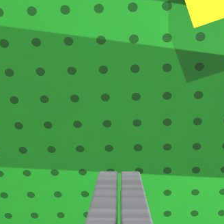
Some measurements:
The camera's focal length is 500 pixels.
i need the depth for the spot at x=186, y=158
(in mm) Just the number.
312
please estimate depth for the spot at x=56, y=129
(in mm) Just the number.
305
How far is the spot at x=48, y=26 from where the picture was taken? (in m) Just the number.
0.271
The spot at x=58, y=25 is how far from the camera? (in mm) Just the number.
270
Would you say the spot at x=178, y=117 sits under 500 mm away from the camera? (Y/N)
Y
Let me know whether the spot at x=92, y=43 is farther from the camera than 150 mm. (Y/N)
Y
